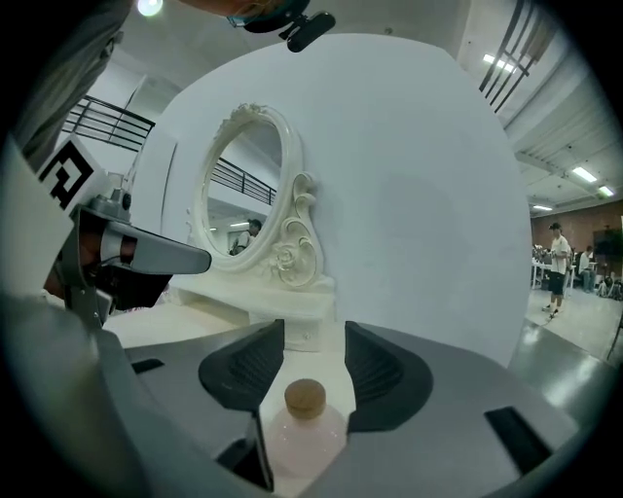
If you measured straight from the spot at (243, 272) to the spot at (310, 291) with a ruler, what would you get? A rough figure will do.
It comes to 24 centimeters.
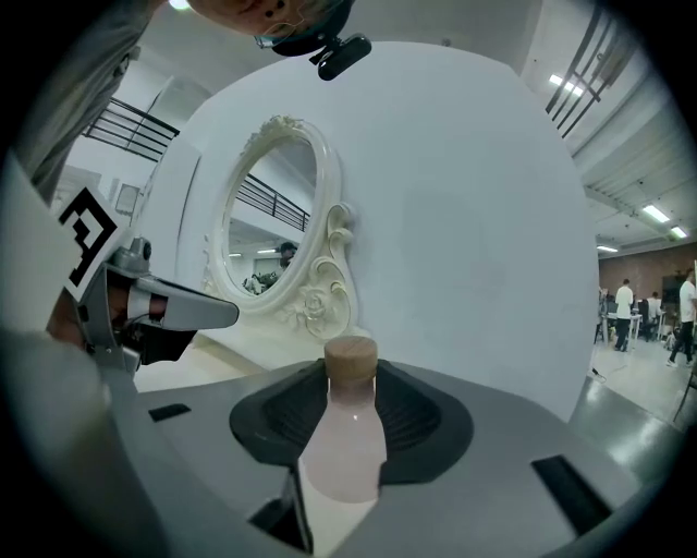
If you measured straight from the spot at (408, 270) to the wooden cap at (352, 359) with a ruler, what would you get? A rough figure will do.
It comes to 30 centimeters.
